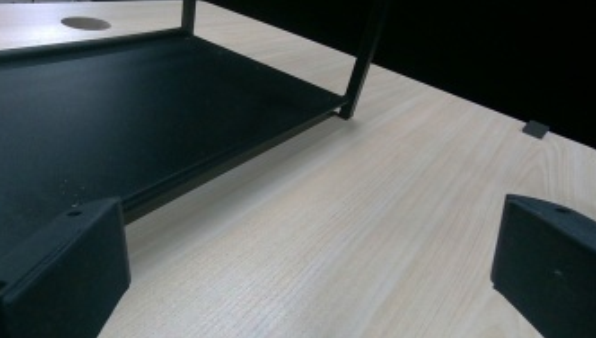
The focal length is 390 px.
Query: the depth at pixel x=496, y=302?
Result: 17.9 centimetres
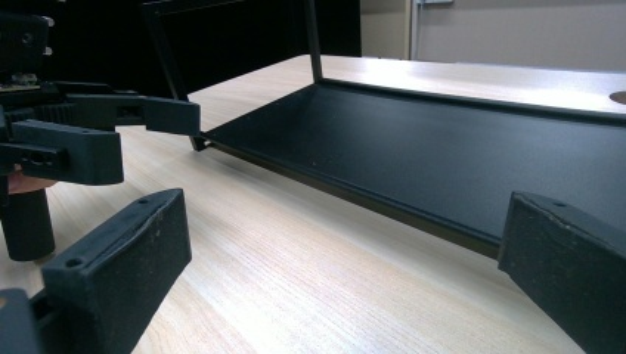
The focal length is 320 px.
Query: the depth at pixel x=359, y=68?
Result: 53.6 centimetres
